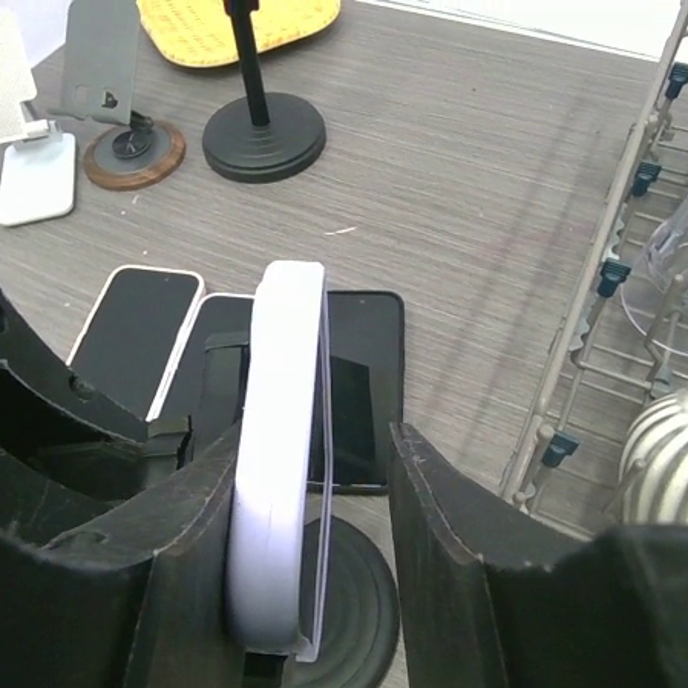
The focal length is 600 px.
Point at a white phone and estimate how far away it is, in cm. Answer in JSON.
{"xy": [281, 460], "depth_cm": 10.4}
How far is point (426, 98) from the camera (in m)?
0.561
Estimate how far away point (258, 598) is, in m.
0.100
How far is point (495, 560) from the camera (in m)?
0.066
